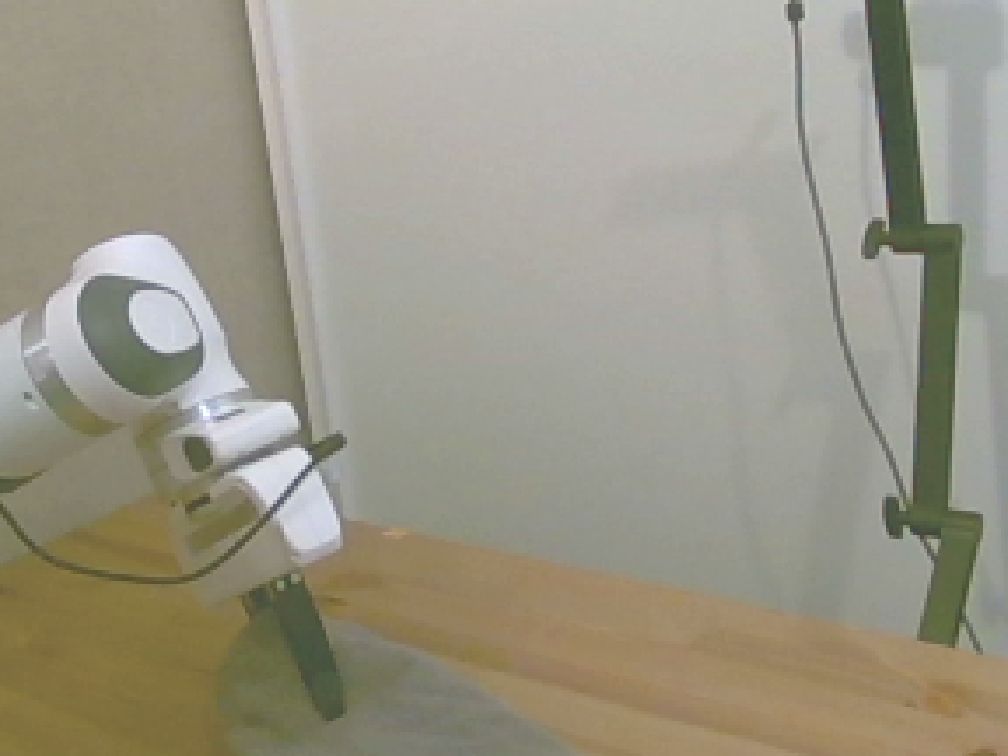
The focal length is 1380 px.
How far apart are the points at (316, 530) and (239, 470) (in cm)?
6.1
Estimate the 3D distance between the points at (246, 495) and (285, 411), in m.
0.059
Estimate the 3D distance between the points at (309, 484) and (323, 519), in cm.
2.4
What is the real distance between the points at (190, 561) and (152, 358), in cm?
21.8
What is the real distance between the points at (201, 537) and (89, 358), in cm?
20.4
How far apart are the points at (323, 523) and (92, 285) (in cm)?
20.4
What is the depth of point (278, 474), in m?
0.861
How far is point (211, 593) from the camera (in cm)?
98.4
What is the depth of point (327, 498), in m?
0.866
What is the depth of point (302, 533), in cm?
84.9
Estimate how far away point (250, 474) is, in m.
0.856
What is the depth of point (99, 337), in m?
0.825
